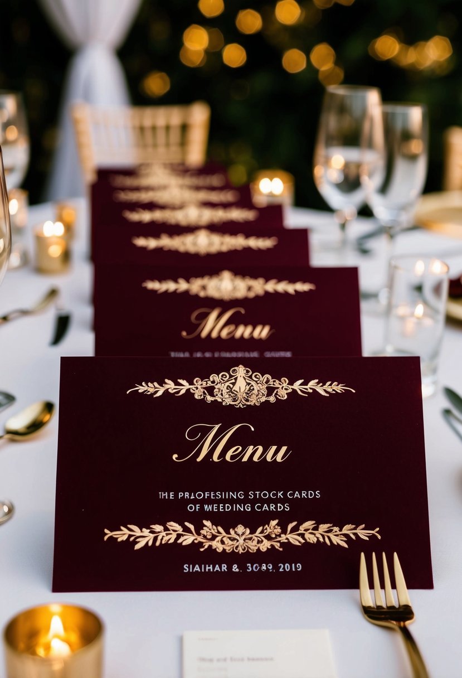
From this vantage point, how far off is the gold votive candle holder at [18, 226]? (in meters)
1.164 meters
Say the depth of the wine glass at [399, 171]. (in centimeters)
103.5 centimeters
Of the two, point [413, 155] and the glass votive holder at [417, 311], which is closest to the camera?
the glass votive holder at [417, 311]
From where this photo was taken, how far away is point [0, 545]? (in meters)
0.695 meters
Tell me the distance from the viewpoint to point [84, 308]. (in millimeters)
1026 millimeters
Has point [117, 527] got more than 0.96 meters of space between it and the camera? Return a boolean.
false
